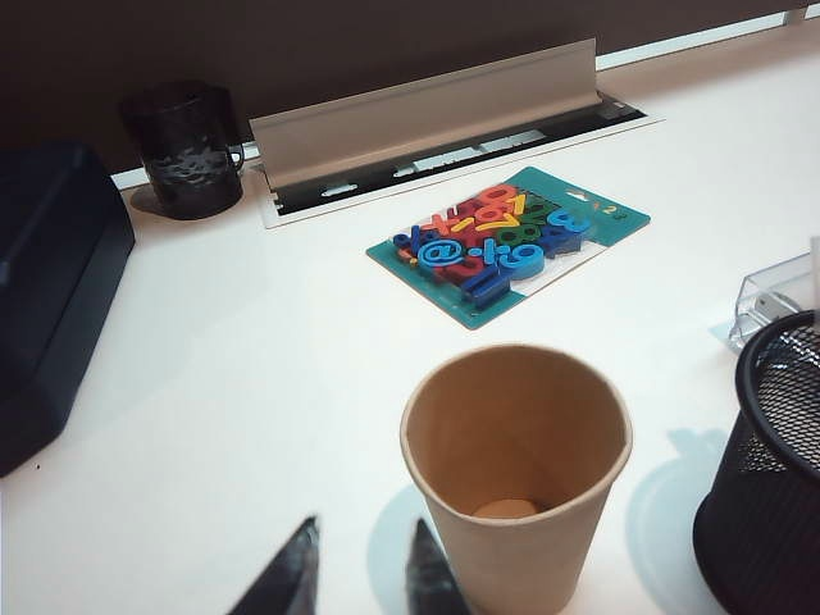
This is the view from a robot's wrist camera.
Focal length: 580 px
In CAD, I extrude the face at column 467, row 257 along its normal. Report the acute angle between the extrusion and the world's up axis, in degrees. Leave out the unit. 1
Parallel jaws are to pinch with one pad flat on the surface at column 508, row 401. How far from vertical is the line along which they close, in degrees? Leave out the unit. 84
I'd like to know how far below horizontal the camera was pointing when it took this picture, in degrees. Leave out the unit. 39
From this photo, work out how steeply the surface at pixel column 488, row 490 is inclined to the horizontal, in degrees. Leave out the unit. 84
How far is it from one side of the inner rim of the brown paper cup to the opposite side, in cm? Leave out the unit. 6.9
